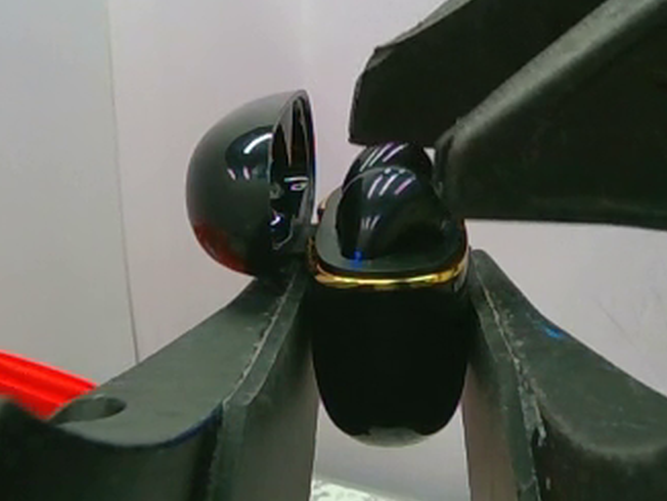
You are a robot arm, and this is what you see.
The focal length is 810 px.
distance from the seated earbud seen at [385, 209] to the spot at pixel [301, 154] (cm)?
1.7 cm
Which is at less depth: the spot at pixel [301, 154] or the spot at pixel [524, 410]?
the spot at pixel [524, 410]
What's the length of the vector from the charging case seen at [385, 362] to the spot at pixel [524, 410] (cm)?
3.6 cm
the depth at the seated earbud seen at [385, 209] (cm)?
10.9 cm
Give me the range from the camera to the charging case seen at [385, 362]. [cm]
11.0 cm
Tell me the distance from the viewpoint to the spot at pixel [555, 252]. [cm]
69.5 cm
distance from camera to the spot at pixel [522, 459] (cm)?
6.4 cm
Depth to the spot at pixel [641, 338], please. [cm]
68.2 cm
